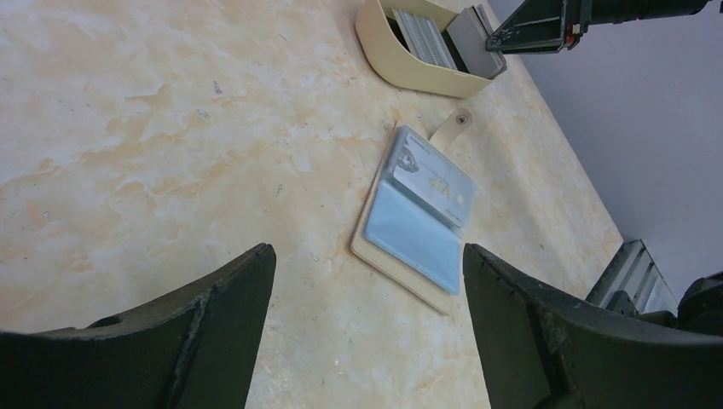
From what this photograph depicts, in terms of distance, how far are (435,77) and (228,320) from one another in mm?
343

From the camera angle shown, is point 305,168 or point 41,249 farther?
point 305,168

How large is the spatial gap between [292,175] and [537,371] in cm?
20.9

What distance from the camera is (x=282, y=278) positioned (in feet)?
0.74

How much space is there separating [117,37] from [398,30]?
0.27 metres

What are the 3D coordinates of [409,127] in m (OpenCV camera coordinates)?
(0.038, -0.071, 0.337)

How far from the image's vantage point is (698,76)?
57.2 centimetres

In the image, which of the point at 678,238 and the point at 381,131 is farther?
the point at 678,238

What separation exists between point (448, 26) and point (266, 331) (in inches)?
16.28

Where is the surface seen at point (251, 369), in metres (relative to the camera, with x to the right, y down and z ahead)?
(-0.039, 0.055, 0.121)

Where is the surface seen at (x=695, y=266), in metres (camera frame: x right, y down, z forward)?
(0.569, 0.107, 0.633)

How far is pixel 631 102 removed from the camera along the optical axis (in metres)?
0.64

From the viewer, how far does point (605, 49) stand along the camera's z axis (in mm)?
643

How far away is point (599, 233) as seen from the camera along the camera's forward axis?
569 millimetres

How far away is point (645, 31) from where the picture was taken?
60.1 cm

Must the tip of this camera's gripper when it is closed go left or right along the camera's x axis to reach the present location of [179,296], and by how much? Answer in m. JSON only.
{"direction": "left", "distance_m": 0.047}

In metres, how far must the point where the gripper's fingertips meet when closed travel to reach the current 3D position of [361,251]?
0.12

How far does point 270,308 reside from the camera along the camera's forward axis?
214 millimetres

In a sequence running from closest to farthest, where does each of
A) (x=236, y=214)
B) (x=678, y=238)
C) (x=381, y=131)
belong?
(x=236, y=214) → (x=381, y=131) → (x=678, y=238)

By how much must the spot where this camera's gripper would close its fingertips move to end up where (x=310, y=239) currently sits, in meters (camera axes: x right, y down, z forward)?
(-0.038, 0.005, 0.100)

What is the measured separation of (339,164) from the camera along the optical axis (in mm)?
293

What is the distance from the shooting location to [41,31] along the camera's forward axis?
0.651 feet

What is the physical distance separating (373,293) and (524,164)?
0.34 meters

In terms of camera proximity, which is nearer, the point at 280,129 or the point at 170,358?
the point at 170,358

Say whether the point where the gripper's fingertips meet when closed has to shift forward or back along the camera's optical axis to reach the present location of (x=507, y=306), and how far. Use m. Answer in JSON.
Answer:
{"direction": "back", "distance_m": 0.049}

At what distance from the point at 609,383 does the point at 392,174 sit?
252 millimetres

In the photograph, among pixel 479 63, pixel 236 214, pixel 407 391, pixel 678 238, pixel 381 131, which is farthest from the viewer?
pixel 678 238
